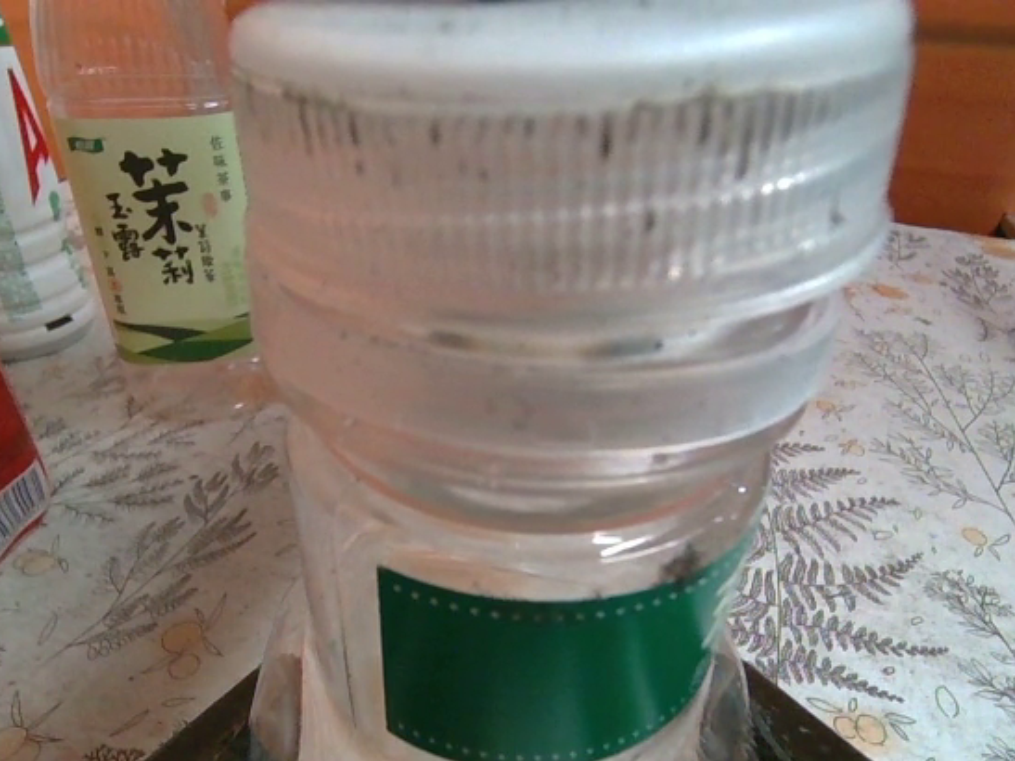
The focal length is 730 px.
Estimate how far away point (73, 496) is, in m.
0.25
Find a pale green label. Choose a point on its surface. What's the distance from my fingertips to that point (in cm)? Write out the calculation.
Where the fingertips would meet: pixel (502, 693), depth ~ 9.6 cm
Pale green label: pixel (156, 180), depth ~ 23.6 cm
Forward = object depth - fingertip depth = 23.6 - 9.6 = 14.0 cm
Right of the fingertips ~ -11.1 cm
Down from the fingertips ~ -11.9 cm
Total distance = sqrt(forward**2 + right**2 + down**2) = sqrt(14.0**2 + (-11.1)**2 + (-11.9)**2) = 21.5 cm
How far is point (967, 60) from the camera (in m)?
0.52
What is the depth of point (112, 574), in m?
0.22
